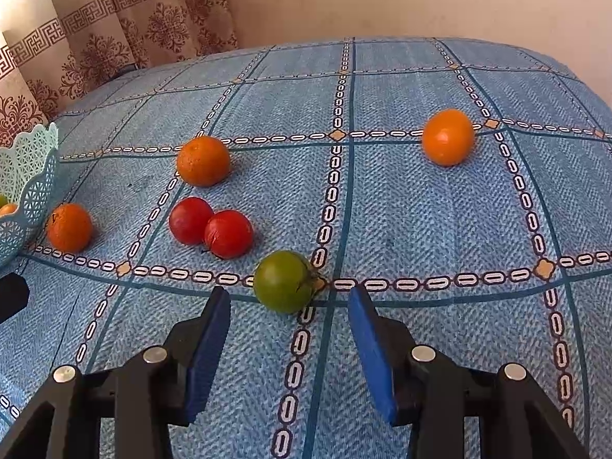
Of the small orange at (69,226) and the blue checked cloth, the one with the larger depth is the small orange.
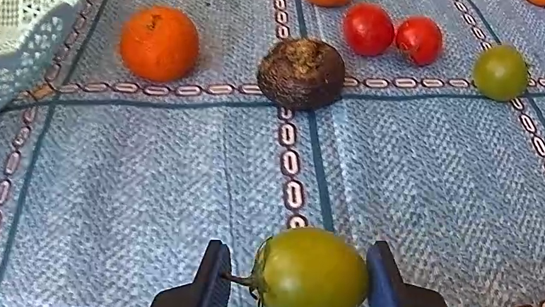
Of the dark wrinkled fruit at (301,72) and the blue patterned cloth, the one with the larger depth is the dark wrinkled fruit.
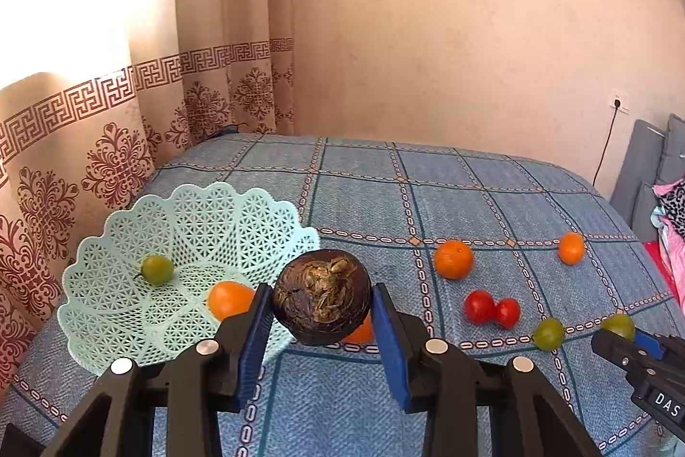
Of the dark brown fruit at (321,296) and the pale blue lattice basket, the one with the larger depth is the pale blue lattice basket.
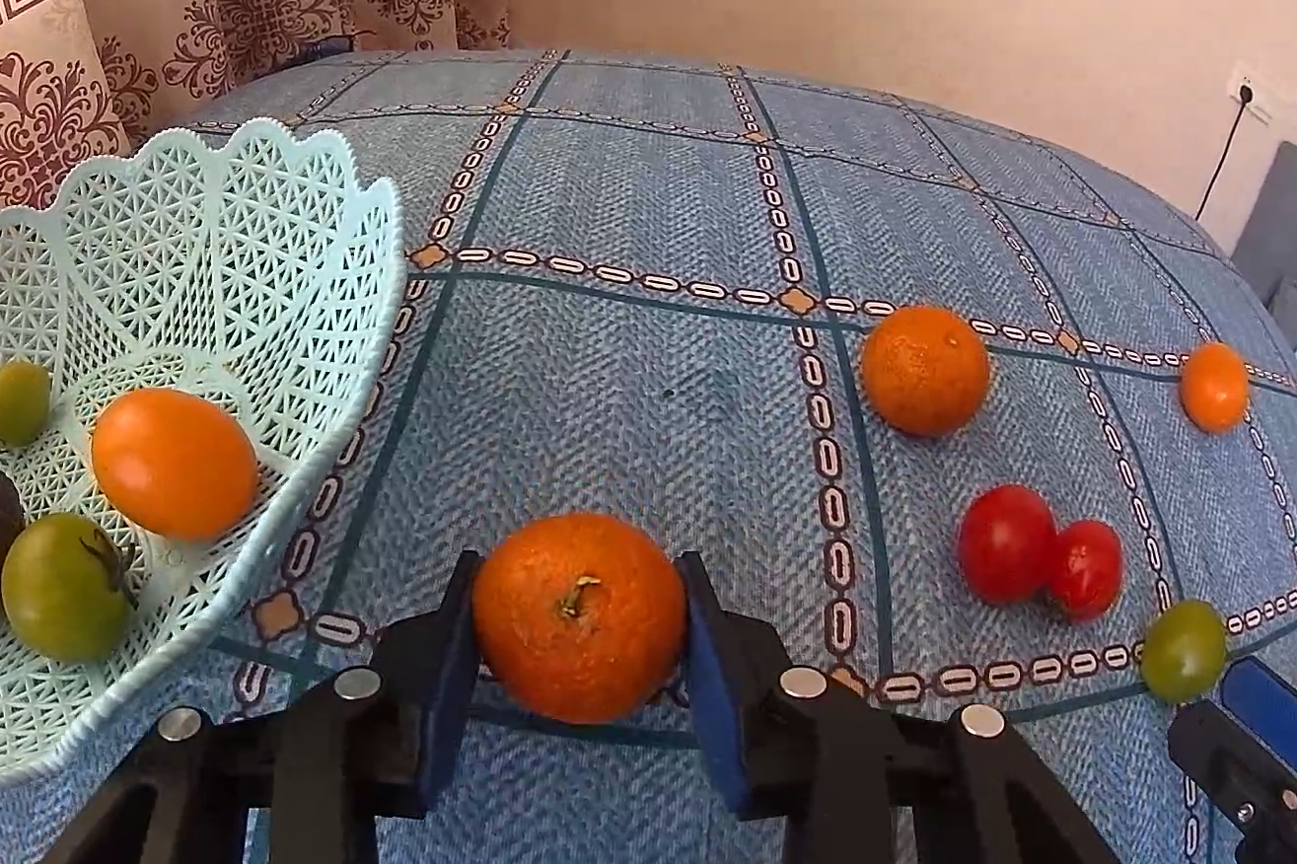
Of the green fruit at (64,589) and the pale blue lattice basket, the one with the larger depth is the pale blue lattice basket.
